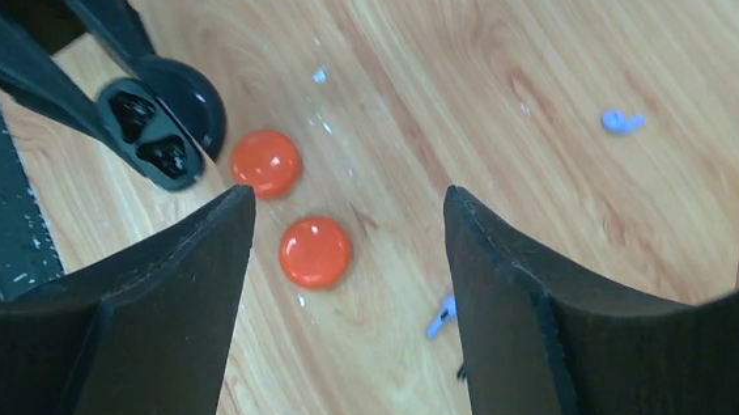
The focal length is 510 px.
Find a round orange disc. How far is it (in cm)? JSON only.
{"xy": [317, 250], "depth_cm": 34.3}
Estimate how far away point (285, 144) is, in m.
0.363
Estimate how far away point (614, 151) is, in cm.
38.5
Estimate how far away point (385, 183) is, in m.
0.376
